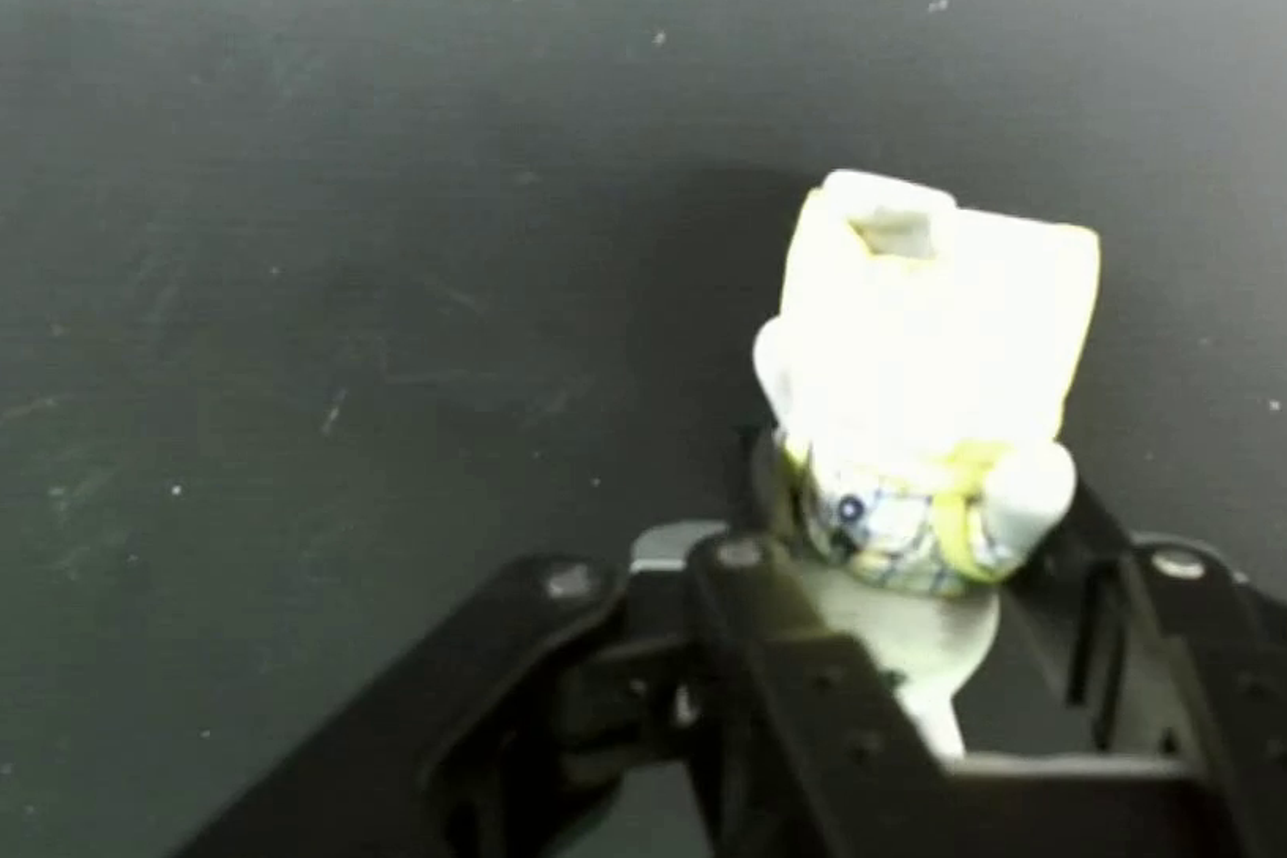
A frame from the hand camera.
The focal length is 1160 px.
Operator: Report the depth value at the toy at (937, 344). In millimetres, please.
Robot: The camera is 147 mm from the toy at (937, 344).
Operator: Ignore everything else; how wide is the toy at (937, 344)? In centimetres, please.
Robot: About 4.2 cm, judging by the image.
